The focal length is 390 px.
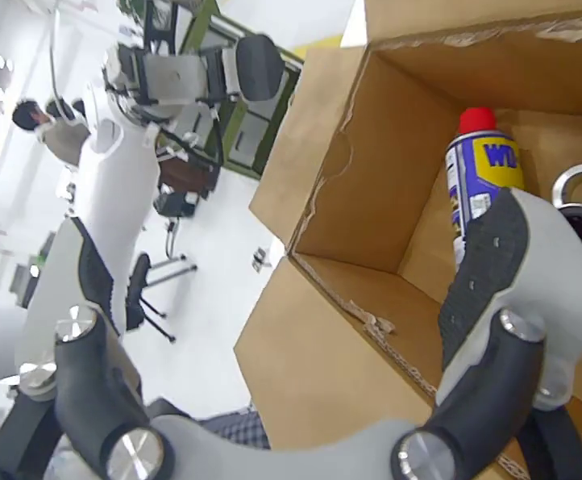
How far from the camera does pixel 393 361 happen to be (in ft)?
0.894

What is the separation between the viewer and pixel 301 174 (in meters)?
0.426

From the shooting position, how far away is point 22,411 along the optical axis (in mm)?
77

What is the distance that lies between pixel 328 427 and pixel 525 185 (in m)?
0.278

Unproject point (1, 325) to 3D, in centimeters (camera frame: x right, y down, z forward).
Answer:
(-34.1, 10.0, 45.6)

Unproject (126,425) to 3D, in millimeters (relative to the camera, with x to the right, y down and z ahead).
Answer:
(-27, 30, 66)

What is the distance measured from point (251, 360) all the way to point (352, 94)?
0.942ft

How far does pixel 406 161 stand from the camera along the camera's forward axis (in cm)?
43.0

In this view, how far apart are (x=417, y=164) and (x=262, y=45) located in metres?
0.223

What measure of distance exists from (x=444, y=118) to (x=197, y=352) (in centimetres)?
241.6

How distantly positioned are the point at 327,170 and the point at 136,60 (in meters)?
0.207

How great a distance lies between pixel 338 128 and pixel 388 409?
0.855 ft

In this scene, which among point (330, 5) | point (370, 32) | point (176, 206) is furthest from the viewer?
point (176, 206)

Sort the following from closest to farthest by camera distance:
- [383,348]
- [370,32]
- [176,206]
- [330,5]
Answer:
[383,348] < [370,32] < [330,5] < [176,206]

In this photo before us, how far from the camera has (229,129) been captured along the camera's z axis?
1.872m

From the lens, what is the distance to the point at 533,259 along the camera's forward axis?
0.078 metres

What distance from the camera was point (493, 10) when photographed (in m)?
0.223

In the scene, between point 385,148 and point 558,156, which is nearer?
point 558,156

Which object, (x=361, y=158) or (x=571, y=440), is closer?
(x=571, y=440)

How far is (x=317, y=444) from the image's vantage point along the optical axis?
29.7 cm

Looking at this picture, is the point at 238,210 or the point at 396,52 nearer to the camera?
the point at 396,52

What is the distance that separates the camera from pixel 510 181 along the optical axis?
335 mm

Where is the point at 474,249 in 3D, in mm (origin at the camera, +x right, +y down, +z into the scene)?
(46, 2, 96)
